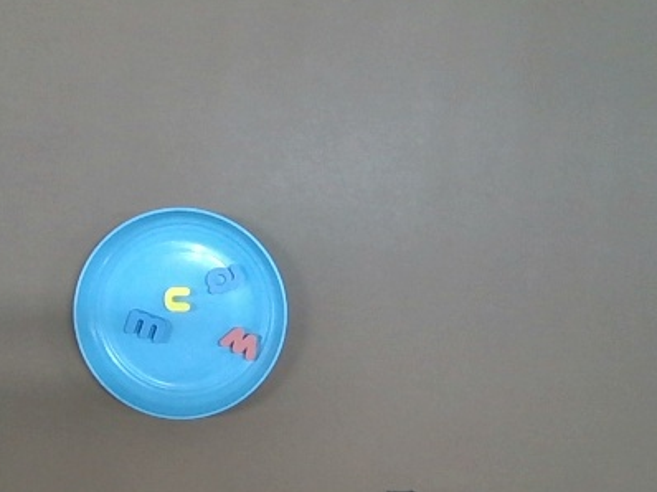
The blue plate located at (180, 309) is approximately 19.7 cm in width.
